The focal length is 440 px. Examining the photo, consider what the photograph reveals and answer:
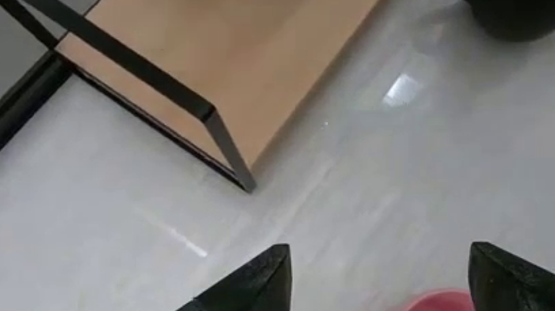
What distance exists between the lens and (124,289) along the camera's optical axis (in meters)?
0.39

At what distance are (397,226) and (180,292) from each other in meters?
0.20

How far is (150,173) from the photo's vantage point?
1.363 ft

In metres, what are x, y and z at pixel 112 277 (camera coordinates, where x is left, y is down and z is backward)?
(0.138, 0.104, -0.390)

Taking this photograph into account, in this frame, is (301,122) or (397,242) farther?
(301,122)

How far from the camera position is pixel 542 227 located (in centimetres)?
37.6

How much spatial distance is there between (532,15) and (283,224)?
0.29m

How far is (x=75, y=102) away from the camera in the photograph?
1.444ft

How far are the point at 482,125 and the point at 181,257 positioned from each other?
306 millimetres

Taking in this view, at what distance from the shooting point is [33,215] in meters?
0.41

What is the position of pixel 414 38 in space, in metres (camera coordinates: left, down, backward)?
(-0.140, -0.119, -0.443)

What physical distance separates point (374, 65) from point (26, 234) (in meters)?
0.35

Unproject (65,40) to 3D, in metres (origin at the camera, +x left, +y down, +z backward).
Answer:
(0.176, -0.096, -0.408)

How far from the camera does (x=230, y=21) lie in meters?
0.40

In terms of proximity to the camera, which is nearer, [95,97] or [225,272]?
[225,272]

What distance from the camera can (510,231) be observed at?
0.38 meters

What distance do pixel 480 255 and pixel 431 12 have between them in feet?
1.36

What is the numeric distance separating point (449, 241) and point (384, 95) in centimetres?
15.3

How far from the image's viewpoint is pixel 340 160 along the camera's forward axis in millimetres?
408

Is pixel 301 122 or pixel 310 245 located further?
pixel 301 122

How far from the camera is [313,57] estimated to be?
0.39m
